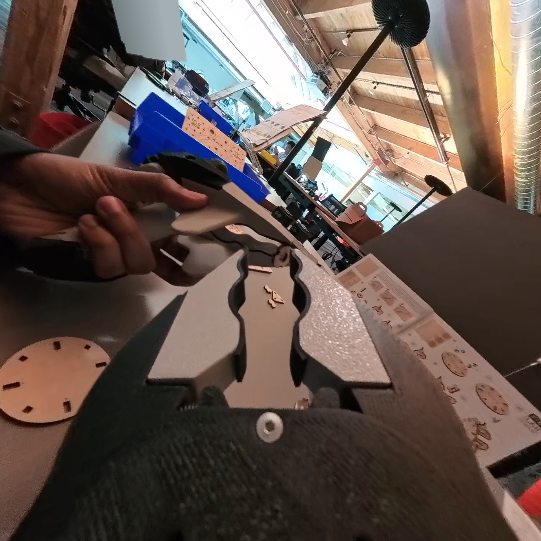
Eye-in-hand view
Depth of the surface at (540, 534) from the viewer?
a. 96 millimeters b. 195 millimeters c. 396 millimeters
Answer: c. 396 millimeters
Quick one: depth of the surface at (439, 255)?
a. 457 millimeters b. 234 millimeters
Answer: a. 457 millimeters
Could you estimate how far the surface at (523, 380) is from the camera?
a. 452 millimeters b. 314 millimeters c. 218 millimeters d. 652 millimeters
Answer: b. 314 millimeters
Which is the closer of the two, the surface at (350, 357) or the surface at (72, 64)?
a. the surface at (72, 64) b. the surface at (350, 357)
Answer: b. the surface at (350, 357)
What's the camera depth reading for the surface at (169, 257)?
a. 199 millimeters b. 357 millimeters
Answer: a. 199 millimeters
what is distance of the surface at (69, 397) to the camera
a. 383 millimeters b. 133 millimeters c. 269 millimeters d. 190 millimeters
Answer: b. 133 millimeters
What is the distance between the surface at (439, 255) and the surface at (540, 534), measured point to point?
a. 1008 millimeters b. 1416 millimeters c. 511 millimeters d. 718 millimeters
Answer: c. 511 millimeters
